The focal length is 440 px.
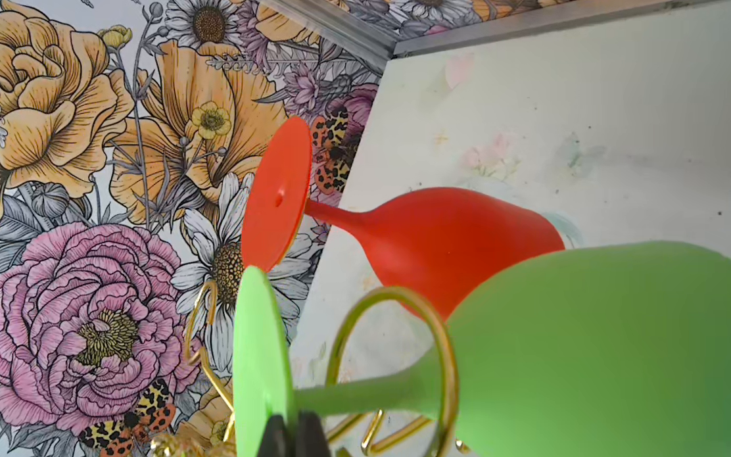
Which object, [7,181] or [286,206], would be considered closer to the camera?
[286,206]

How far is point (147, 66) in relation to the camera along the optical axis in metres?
0.618

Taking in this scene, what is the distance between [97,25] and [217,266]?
0.407 metres

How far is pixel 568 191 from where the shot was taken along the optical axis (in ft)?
1.463

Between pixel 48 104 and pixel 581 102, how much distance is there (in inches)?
26.46

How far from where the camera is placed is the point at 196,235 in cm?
72.1

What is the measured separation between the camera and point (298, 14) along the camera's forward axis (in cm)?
71.1

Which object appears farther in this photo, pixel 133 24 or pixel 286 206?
pixel 133 24

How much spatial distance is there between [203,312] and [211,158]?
9.95 inches

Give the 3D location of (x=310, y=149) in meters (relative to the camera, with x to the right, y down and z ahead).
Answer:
(-0.025, -0.032, 0.189)

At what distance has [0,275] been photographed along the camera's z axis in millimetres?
581

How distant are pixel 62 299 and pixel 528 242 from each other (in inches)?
26.81

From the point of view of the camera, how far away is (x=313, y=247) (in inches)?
33.02

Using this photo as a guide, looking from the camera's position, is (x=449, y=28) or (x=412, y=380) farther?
(x=449, y=28)

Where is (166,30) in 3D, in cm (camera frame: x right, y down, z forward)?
(-30.9, -28.6, 62.0)

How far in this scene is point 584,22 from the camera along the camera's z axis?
1.579 ft

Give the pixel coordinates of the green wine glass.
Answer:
(631, 368)

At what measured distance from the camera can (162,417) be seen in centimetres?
76.0
